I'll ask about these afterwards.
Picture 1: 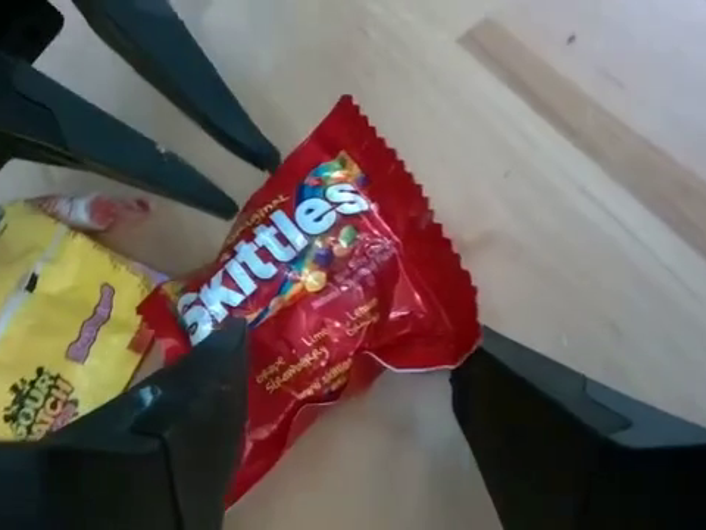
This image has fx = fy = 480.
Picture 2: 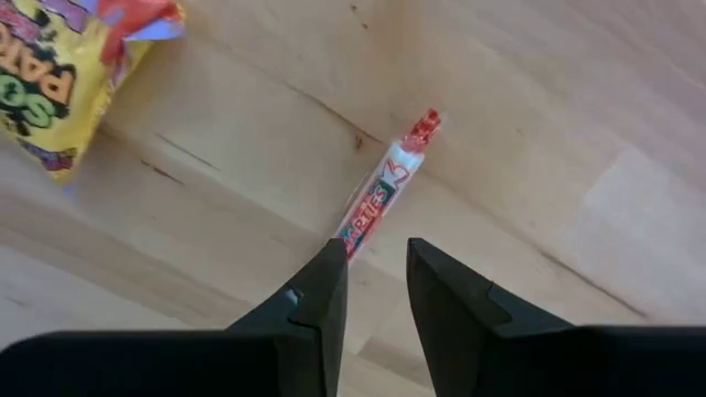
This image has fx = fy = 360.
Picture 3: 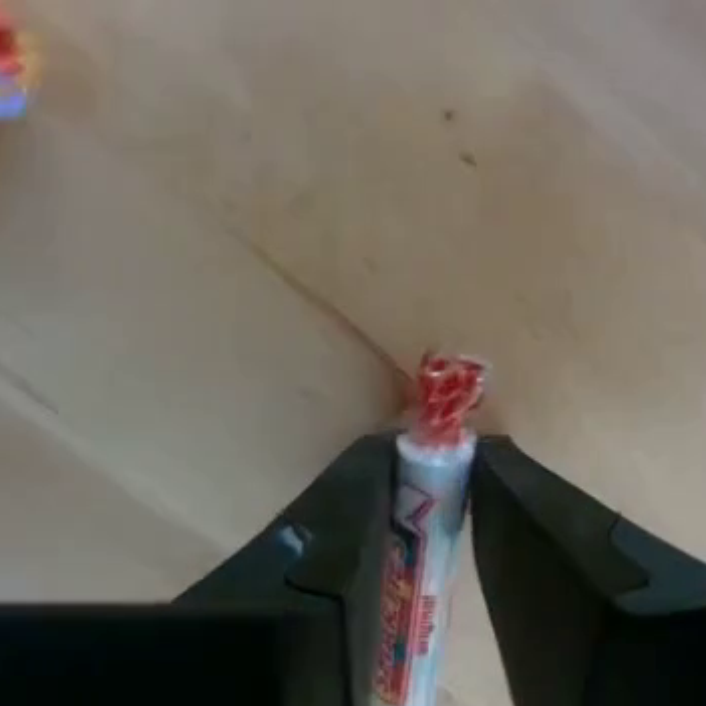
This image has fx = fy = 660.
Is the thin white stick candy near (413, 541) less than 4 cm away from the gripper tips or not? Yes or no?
yes
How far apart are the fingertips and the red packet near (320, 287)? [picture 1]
1.7 cm
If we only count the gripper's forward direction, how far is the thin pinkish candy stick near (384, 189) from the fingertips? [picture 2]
2.9 cm
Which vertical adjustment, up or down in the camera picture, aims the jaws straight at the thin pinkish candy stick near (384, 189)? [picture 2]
up
